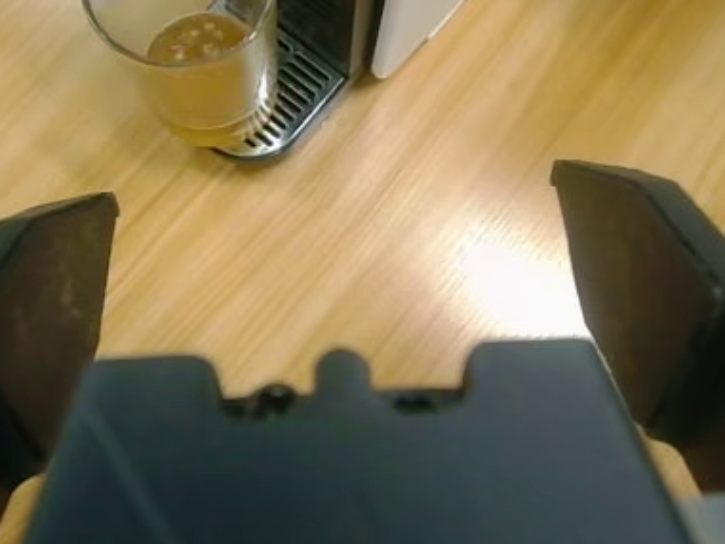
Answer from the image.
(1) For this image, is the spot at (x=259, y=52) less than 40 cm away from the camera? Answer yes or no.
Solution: yes
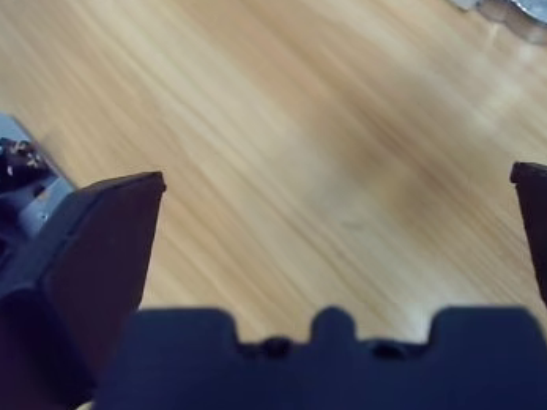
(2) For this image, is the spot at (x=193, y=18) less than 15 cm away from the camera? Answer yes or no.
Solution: no
